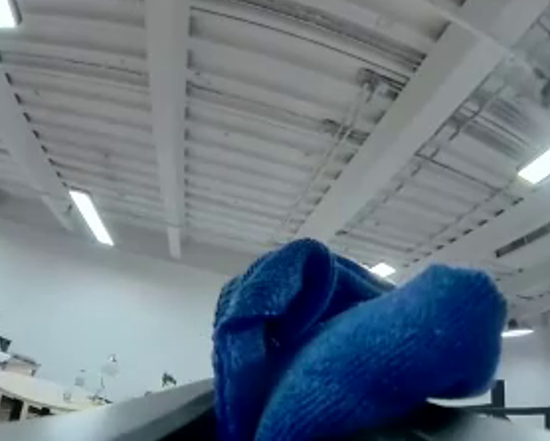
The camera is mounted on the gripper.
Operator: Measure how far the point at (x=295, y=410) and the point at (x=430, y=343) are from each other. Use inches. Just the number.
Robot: 1.4
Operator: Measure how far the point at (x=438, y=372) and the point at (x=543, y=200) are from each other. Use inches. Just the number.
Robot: 122.7
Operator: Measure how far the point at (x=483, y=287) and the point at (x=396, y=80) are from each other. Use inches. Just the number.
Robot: 78.3
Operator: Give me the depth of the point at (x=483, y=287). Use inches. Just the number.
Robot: 2.7
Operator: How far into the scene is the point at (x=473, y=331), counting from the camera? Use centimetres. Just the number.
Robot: 6.4
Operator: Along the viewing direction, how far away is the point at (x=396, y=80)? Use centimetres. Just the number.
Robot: 169.8
